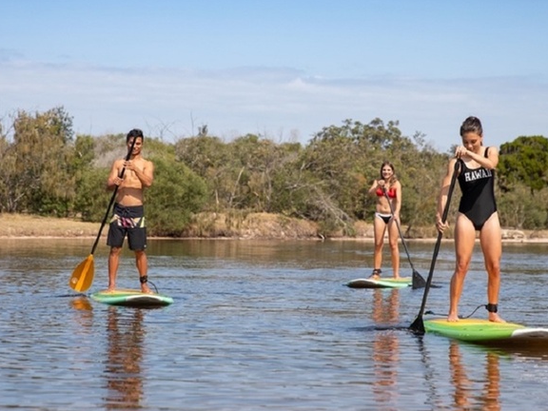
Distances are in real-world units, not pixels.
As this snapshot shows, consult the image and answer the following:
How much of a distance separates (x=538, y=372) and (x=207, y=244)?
32.5 m

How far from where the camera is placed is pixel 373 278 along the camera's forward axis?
62.8 ft

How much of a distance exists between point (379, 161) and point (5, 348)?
5829 cm

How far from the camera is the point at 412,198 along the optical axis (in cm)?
5714

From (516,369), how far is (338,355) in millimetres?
1596

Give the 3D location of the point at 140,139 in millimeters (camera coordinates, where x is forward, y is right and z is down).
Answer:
(15313, -1750, -866)

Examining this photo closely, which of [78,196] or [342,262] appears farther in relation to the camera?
[78,196]

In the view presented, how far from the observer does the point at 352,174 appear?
58526mm

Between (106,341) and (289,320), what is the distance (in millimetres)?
2838

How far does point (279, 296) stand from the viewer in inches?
667

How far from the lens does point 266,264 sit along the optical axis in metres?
26.4

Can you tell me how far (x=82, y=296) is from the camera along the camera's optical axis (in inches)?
636

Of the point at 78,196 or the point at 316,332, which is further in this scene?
the point at 78,196

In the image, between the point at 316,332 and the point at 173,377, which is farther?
the point at 316,332

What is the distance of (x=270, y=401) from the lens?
316 inches

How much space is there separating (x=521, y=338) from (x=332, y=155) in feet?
156

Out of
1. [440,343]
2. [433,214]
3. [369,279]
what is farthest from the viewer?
[433,214]

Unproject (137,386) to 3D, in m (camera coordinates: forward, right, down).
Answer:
(8.56, -1.00, 1.32)

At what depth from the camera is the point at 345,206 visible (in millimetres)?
57915

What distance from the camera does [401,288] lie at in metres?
19.1

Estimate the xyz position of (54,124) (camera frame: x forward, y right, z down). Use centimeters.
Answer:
(5602, -1050, -389)

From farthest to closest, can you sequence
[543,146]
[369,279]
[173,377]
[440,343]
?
[543,146]
[369,279]
[440,343]
[173,377]

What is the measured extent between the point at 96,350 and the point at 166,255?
20.1 meters
